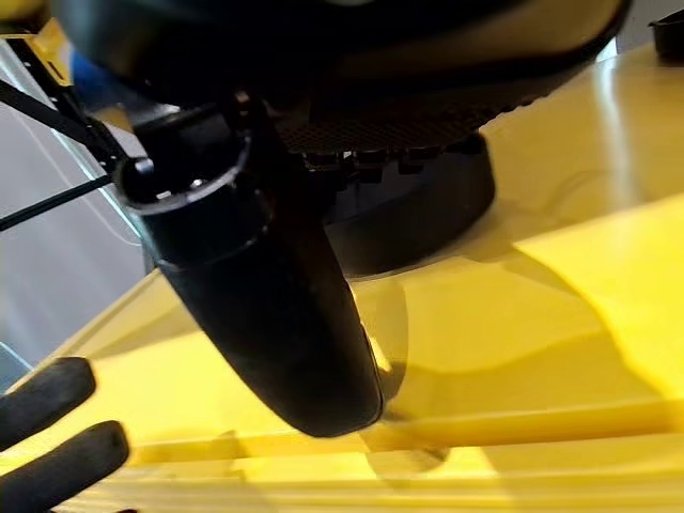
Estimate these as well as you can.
**Question:** Give me the depth of the spot at pixel (362, 371).
A: 76 mm B: 38 mm C: 18 mm
**Answer:** A

**Question:** Give me the depth of the spot at pixel (63, 19).
A: 92 mm B: 44 mm C: 30 mm D: 63 mm
**Answer:** B

**Question:** Give me the depth of the spot at pixel (157, 117).
A: 31 mm B: 18 mm C: 52 mm
**Answer:** C

**Question:** Give me the depth of the spot at pixel (100, 96).
A: 52 mm B: 30 mm
**Answer:** A

**Question:** Give me the depth of the spot at pixel (580, 433).
A: 91 mm B: 177 mm
**Answer:** A

**Question:** Give me the depth of the spot at pixel (385, 154).
A: 161 mm B: 107 mm
**Answer:** B

**Question:** Range to the spot at pixel (594, 369)?
A: 146 mm B: 70 mm C: 101 mm
**Answer:** C

**Question:** I'm wondering how far the spot at pixel (362, 371) is from the spot at pixel (385, 154).
A: 70 mm B: 34 mm
**Answer:** A

